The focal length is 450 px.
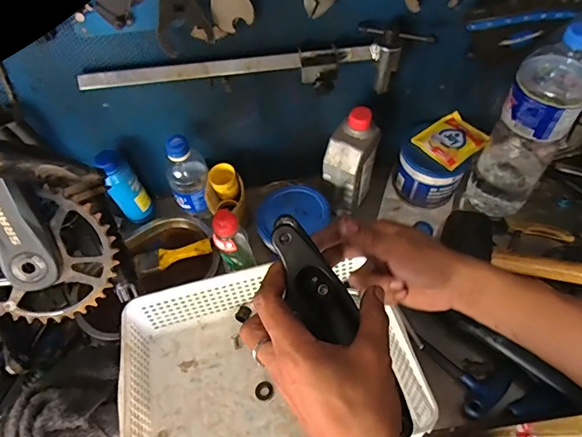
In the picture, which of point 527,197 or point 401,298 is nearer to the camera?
point 401,298

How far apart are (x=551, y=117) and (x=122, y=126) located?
0.552 metres

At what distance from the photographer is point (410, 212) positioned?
723mm

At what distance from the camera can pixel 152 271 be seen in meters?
0.678

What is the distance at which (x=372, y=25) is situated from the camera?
54.9cm

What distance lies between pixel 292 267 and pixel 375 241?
0.100m

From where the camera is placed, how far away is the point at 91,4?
1.533 ft

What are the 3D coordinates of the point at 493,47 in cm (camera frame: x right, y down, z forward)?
(26.9, -22.6, 59.0)

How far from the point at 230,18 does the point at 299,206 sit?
25.7 cm

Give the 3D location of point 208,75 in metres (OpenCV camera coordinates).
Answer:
(-0.102, -0.177, 0.554)

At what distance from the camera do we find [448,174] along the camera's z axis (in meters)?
0.652

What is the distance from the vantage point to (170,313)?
24.31 inches

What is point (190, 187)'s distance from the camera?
0.663 metres

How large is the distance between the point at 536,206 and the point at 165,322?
23.71 inches

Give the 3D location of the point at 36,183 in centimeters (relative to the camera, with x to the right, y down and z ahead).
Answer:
(-21.6, -2.9, 37.8)

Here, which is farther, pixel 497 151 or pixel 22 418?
pixel 497 151

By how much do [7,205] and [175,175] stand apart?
28.9 centimetres

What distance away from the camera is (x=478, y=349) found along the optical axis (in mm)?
580

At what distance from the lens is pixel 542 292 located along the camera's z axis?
38.6 centimetres

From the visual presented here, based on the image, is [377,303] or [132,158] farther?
[132,158]

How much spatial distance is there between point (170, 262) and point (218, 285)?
0.381 ft

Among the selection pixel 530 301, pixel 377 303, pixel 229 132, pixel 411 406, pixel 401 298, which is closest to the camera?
pixel 377 303

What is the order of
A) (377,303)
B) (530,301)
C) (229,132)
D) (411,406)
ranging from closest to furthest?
(377,303), (530,301), (411,406), (229,132)
